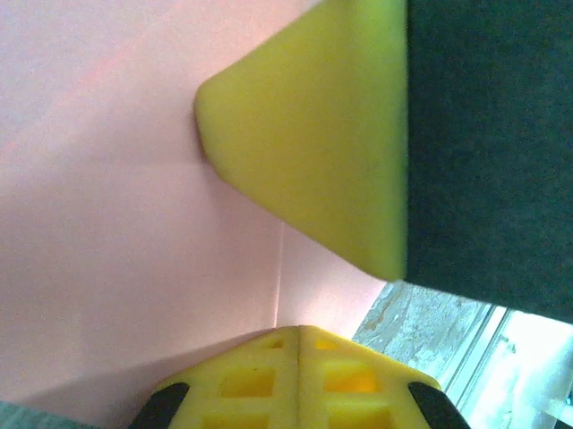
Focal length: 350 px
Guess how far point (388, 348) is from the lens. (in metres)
Point (388, 348) sits about 0.13 m away.

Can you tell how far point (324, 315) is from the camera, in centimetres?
Estimated at 10 cm.

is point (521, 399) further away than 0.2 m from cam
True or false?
True

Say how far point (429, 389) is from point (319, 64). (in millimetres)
Straight line: 56 mm.

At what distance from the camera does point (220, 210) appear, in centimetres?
Maybe 7 cm.

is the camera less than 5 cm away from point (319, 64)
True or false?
True

